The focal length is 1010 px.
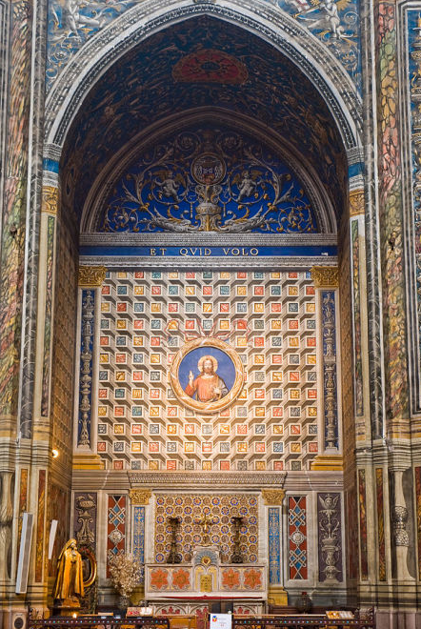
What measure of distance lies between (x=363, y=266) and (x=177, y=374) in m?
5.97

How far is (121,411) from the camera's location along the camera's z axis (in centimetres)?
2330

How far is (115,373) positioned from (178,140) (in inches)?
233

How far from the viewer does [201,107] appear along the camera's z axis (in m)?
24.4

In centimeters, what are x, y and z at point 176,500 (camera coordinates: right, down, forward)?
(-75, 414, 2251)

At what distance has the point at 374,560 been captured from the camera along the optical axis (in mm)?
18004

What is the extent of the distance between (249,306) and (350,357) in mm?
3333

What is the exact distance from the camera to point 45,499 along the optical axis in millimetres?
18584

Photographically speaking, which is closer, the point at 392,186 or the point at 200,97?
the point at 392,186

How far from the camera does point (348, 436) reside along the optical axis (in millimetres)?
22145

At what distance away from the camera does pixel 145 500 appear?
73.6ft

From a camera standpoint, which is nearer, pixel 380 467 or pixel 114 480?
pixel 380 467

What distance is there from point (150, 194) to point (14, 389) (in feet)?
25.4

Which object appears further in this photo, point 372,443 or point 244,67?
point 244,67

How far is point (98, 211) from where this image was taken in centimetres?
2426

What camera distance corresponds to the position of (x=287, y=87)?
72.2 feet

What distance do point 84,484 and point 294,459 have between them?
4.76 m

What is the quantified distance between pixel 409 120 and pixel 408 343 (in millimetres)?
4309

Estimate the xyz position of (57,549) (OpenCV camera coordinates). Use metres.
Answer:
(-3.11, 4.78, 20.60)

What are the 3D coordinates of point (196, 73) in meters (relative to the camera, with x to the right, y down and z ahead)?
(-0.31, -5.43, 22.94)

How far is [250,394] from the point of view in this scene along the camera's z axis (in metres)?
23.4
